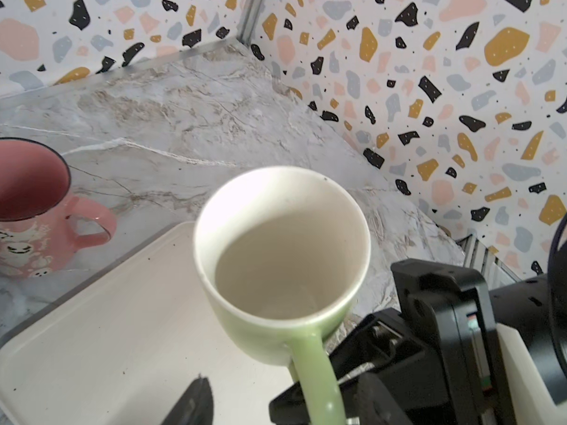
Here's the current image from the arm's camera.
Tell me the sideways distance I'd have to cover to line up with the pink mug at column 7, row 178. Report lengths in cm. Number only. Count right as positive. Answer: -26.6
